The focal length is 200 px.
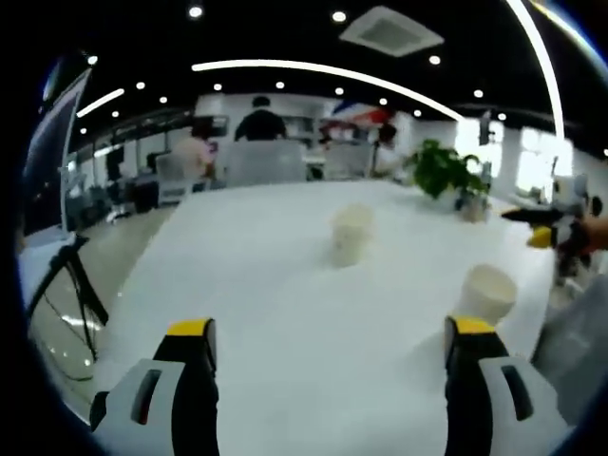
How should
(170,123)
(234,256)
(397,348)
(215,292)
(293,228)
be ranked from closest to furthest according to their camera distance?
(397,348)
(215,292)
(234,256)
(293,228)
(170,123)

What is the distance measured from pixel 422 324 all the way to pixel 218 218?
0.607 meters

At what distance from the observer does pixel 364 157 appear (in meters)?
2.697

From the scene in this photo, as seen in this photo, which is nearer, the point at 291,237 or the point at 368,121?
the point at 291,237

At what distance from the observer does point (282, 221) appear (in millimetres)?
572

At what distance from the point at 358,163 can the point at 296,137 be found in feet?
9.311

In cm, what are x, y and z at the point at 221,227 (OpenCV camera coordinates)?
(-28.9, -1.8, 51.7)

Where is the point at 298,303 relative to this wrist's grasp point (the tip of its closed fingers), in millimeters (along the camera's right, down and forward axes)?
(-35, 50, 156)

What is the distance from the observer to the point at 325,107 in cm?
474.4

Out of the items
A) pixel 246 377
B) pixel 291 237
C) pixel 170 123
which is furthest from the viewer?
pixel 170 123

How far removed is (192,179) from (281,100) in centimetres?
377.8

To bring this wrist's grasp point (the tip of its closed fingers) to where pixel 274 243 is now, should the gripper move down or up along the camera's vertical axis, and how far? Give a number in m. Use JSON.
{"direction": "up", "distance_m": 0.029}

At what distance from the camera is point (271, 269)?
35.5 centimetres

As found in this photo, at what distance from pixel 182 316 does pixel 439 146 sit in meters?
1.030

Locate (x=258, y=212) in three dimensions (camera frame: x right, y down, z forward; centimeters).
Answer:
(-21.8, -7.2, 64.4)

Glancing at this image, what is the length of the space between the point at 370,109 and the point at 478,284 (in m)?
6.366

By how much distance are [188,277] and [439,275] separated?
47.7cm

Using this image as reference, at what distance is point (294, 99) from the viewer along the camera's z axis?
171.99 inches

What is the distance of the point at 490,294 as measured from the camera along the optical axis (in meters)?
0.153

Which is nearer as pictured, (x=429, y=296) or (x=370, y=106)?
(x=429, y=296)

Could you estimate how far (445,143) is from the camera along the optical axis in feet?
16.155

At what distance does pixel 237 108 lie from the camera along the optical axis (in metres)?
3.951

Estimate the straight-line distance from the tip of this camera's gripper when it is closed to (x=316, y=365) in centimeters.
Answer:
11.3

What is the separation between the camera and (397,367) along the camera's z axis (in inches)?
7.17

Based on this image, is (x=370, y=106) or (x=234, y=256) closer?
(x=234, y=256)

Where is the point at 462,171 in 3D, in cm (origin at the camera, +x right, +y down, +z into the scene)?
(54.5, -24.8, 64.2)

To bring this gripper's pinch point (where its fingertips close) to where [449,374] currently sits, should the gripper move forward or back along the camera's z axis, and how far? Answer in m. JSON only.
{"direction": "back", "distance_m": 0.065}
